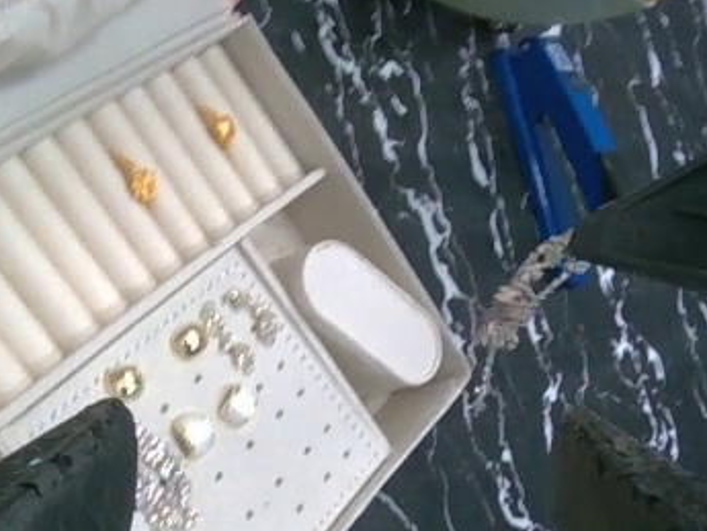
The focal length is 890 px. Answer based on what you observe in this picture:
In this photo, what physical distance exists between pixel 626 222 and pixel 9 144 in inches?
8.23

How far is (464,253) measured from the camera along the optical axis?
1.640 feet

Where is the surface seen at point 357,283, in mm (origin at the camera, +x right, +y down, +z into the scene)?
(2, 7, 329)

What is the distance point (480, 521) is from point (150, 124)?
0.276 metres

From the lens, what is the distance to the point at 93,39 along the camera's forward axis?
0.937 feet

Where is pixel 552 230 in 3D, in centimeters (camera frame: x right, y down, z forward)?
(12.1, -2.1, 54.3)

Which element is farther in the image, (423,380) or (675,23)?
(675,23)

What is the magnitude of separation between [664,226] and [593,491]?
220 millimetres

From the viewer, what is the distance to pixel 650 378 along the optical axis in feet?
1.938

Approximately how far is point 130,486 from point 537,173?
445 mm

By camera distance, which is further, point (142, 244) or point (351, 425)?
point (351, 425)

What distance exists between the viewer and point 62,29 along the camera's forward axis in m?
0.252

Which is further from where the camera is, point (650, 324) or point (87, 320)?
point (650, 324)

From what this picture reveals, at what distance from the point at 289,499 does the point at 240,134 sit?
0.438 ft

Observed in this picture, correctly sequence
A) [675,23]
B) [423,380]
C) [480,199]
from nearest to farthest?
1. [423,380]
2. [480,199]
3. [675,23]

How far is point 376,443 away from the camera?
32.5cm

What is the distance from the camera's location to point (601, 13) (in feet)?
1.667

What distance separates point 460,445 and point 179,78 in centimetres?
24.5

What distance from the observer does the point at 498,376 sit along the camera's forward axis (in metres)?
0.494

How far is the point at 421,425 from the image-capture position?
33.4 centimetres

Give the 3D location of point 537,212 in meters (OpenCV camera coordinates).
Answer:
(0.113, -0.032, 0.547)

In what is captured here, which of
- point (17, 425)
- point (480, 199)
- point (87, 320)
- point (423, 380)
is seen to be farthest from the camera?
point (480, 199)

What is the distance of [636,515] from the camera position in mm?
97
